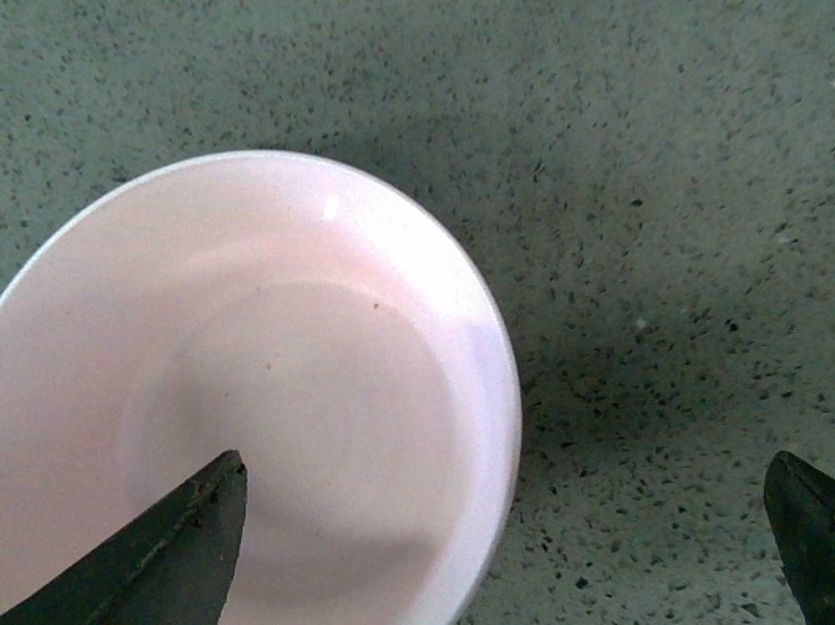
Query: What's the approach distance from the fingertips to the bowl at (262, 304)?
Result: Around 6.7 centimeters forward.
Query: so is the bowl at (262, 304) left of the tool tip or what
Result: yep
